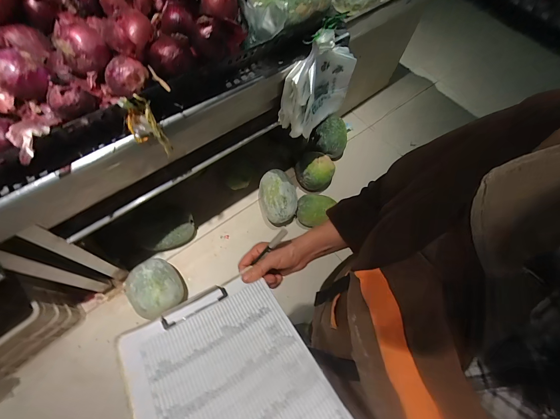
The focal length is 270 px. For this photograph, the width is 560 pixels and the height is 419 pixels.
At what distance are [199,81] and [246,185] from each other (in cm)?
91.6

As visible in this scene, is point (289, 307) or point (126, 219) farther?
point (289, 307)

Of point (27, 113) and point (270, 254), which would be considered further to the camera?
point (27, 113)

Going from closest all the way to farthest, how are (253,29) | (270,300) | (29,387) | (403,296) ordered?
(403,296), (270,300), (253,29), (29,387)

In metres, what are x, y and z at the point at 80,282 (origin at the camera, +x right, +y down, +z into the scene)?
(-0.823, 0.300, 1.117)

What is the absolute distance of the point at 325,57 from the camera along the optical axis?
3.059 ft

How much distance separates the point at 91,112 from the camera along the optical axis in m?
0.59

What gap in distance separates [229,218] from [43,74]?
1105 millimetres

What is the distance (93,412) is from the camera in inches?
47.02

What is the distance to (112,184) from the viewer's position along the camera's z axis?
83.1cm

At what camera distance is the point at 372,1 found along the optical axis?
121.3 cm

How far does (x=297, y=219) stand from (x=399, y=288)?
127.6 centimetres

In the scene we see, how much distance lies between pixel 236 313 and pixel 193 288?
1.08 metres

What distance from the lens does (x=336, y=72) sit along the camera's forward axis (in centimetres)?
102.9

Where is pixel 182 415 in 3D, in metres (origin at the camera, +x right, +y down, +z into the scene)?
(-0.115, 0.243, 0.320)

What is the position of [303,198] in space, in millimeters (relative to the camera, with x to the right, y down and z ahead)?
(129, -63, 1487)

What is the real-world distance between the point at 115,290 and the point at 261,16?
135.5cm

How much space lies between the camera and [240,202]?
1635 millimetres

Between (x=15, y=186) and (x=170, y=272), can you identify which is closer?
(x=15, y=186)

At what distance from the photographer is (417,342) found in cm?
24.3

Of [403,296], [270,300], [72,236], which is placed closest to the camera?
[403,296]

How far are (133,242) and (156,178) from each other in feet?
1.70

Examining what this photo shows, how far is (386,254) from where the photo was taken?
291mm
